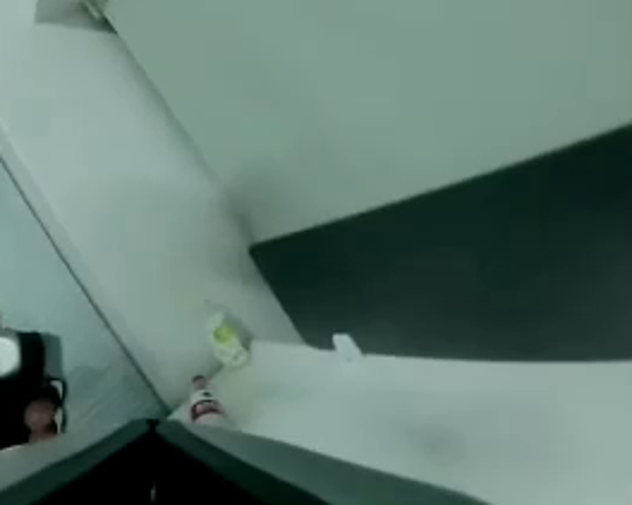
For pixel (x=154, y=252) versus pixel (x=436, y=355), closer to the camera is pixel (x=436, y=355).
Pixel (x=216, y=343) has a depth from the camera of seventy-eight centimetres.
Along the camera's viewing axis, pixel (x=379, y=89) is fifty-six centimetres out.
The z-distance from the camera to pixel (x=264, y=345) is eighty-four centimetres.
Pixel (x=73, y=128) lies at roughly sixty-seven centimetres from the camera.
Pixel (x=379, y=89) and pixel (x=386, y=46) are seven centimetres apart.
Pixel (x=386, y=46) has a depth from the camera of fifty-one centimetres.
